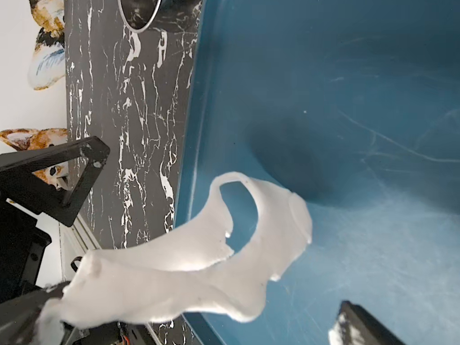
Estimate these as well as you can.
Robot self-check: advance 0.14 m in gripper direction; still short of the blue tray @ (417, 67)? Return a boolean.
false
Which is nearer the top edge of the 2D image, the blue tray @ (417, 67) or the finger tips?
the blue tray @ (417, 67)
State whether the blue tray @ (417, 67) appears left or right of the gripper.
right
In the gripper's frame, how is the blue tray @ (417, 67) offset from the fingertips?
right by 0.089 m / up by 0.061 m / forward by 0.062 m
